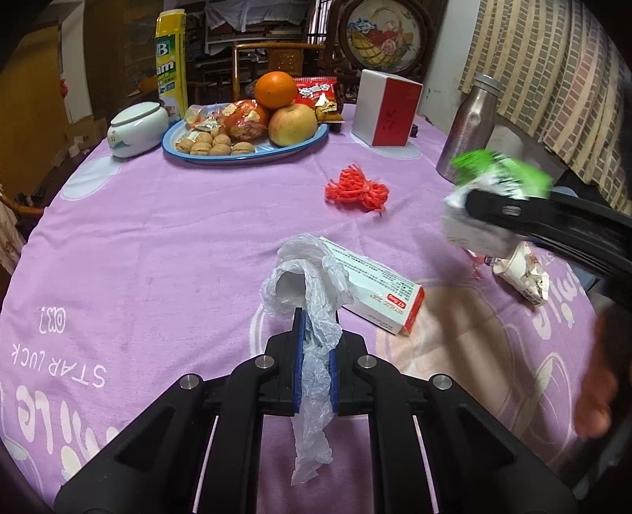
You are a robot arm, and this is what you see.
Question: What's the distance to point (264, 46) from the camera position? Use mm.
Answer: 880mm or so.

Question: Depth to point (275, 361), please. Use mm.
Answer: Roughly 75mm.

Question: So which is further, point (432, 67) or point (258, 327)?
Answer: Point (432, 67) is more distant.

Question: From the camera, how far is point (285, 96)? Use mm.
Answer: About 334mm.

